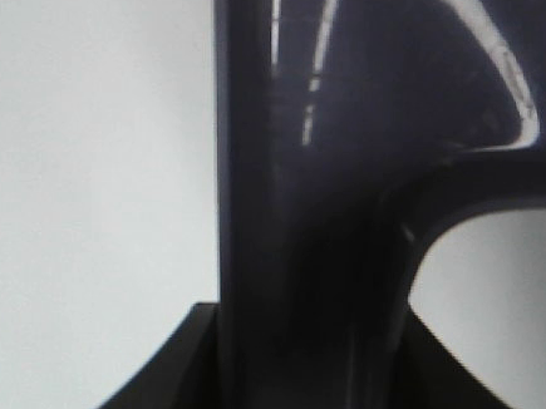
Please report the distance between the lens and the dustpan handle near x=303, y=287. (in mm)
Approx. 117 mm.
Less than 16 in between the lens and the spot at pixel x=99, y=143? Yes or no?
Yes.
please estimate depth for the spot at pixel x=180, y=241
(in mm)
Approx. 226 mm.
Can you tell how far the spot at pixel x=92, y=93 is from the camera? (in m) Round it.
Approx. 0.22 m.
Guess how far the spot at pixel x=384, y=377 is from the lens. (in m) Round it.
Approx. 0.11 m.
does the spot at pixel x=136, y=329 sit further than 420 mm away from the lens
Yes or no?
No.
